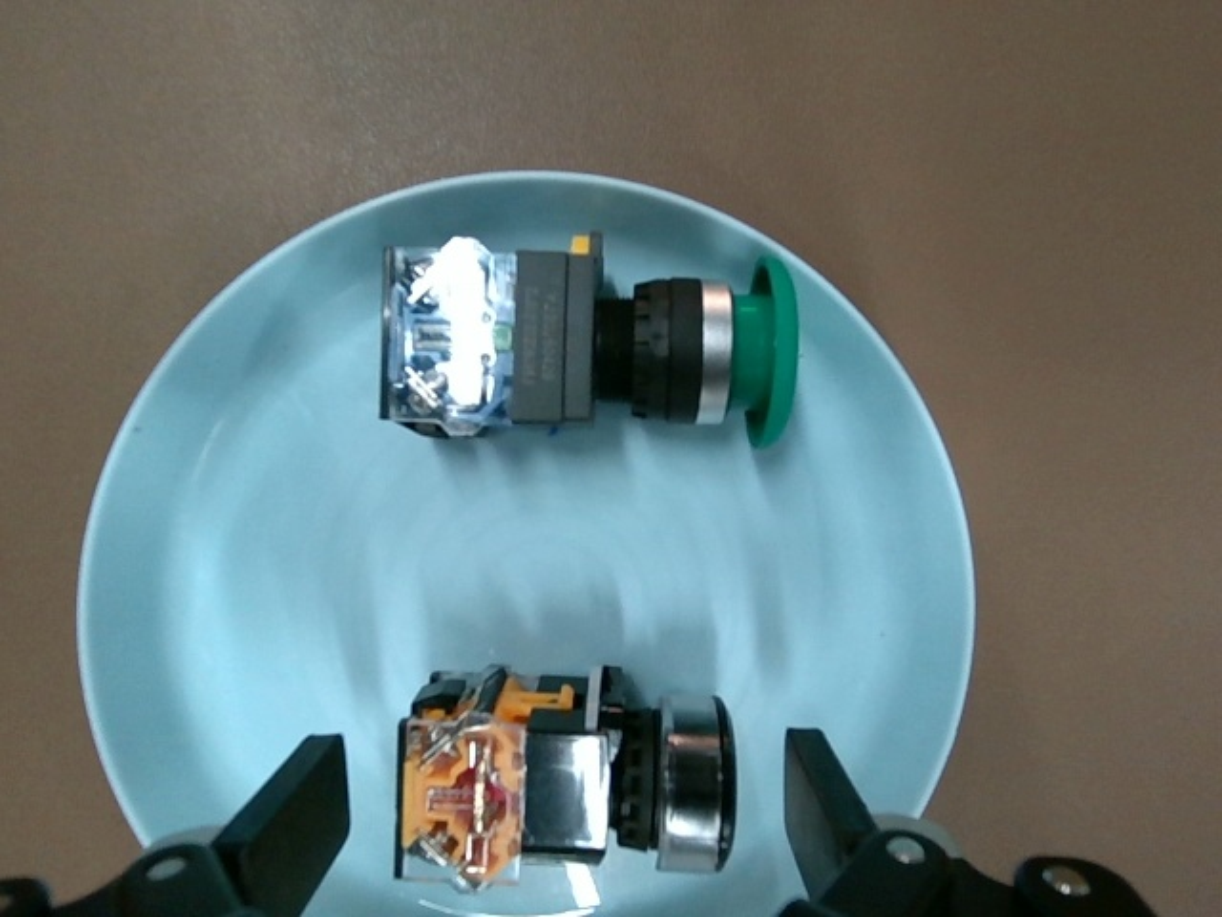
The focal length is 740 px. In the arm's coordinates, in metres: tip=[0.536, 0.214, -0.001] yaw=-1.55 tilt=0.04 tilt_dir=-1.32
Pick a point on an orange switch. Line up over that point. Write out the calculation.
Orange switch: at (499, 788)
Going straight down, the gripper lands at: (570, 746)
Error right in the image ≈ -0.013 m
Error up in the image ≈ 0.000 m
Image right, in the arm's axes = (cos(yaw), sin(yaw)) = (cos(-1.55), sin(-1.55)) = (0.021, -1.000)
Image up, in the arm's axes = (-sin(yaw), cos(yaw)) = (1.000, 0.021)
Move = error right * image right + error up * image up = -0.013 * (0.021, -1.000) + 0.000 * (1.000, 0.021) = (0.000, 0.013) m
New position = tip + move = (0.536, 0.214) + (0.000, 0.013) = (0.536, 0.227) m
Distance to move = sqrt(0.000^2 + 0.013^2) = 0.013 m
Already lined up (within 0.02 m)? 0.013 < 0.02, so yes
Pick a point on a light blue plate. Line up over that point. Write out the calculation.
Light blue plate: at (230, 572)
Going straight down, the gripper lands at: (570, 746)
Error right in the image ≈ -0.075 m
Error up in the image ≈ 0.040 m
Image right, in the arm's axes = (cos(yaw), sin(yaw)) = (cos(-1.55), sin(-1.55)) = (0.021, -1.000)
Image up, in the arm's axes = (-sin(yaw), cos(yaw)) = (1.000, 0.021)
Move = error right * image right + error up * image up = -0.075 * (0.021, -1.000) + 0.040 * (1.000, 0.021) = (0.038, 0.076) m
New position = tip + move = (0.536, 0.214) + (0.038, 0.076) = (0.574, 0.290) m
Distance to move = sqrt(0.038^2 + 0.076^2) = 0.085 m
Already lined up (within 0.02 m)? 0.085 >= 0.02, so no
